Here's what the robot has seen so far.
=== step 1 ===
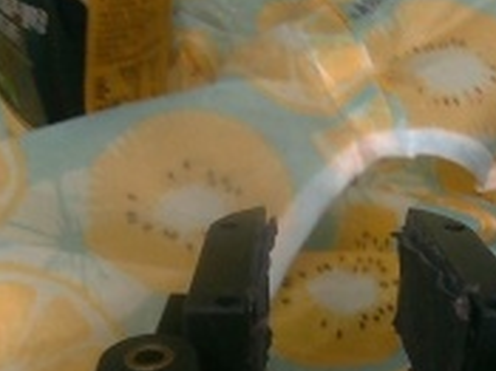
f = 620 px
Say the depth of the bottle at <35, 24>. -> approx. 14.6 cm
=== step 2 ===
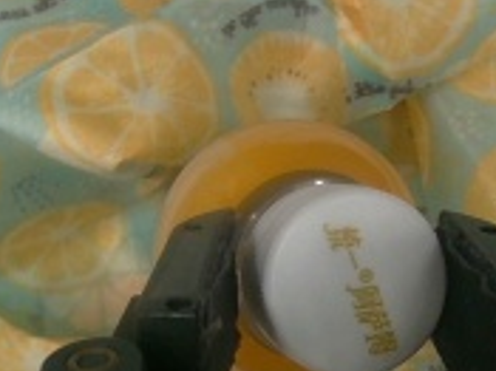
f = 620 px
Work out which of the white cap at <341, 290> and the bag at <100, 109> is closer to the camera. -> the white cap
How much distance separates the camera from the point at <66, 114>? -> approx. 16.0 cm
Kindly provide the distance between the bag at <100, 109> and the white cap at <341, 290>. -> approx. 9.6 cm
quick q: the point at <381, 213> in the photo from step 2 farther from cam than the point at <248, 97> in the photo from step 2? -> no
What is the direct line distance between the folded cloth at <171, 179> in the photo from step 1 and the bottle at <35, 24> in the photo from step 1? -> approx. 4.7 cm
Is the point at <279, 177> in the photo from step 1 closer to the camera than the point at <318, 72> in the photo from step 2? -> yes
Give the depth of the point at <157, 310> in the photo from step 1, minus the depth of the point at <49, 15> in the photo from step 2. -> -5.3 cm
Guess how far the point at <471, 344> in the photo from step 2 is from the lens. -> approx. 8.3 cm
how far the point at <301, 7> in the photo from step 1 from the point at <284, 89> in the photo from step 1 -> approx. 3.2 cm
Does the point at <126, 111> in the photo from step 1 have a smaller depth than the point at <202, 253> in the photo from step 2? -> no
